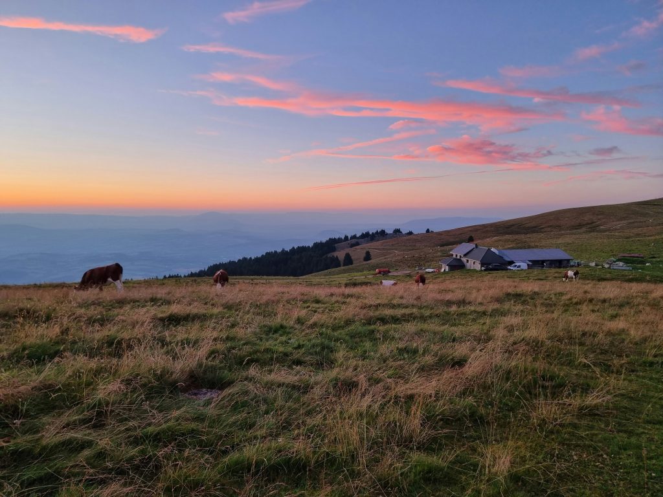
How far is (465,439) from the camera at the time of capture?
12.9 feet

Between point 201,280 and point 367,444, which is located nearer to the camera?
point 367,444

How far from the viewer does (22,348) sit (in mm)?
5891

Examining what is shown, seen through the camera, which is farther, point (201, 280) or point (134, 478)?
point (201, 280)

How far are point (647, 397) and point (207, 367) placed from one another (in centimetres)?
715

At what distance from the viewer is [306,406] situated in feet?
14.6

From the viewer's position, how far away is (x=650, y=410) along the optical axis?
4566 mm

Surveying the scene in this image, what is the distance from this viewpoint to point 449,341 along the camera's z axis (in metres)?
7.54

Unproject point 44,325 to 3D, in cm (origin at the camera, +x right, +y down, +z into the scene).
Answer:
(-628, 170, 692)

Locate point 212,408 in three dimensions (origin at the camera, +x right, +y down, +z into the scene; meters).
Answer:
(-1.60, 2.14, 4.24)

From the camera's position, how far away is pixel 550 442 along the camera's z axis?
3.85 m

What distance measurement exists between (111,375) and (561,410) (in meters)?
6.57

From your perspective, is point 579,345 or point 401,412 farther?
point 579,345

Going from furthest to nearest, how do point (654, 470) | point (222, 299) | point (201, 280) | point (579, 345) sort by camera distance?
point (201, 280)
point (222, 299)
point (579, 345)
point (654, 470)

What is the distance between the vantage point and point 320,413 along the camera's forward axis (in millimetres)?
4203

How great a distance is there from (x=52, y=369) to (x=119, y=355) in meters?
1.19

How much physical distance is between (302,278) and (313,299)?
43.6 m

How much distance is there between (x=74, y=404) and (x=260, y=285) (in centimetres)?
1976

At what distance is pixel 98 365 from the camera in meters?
5.02

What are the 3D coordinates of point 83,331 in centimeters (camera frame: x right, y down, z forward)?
(-549, 183, 698)

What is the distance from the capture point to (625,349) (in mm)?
6988

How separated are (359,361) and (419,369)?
1.09 metres

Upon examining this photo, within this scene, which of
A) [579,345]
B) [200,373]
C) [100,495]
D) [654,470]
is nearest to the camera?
[100,495]
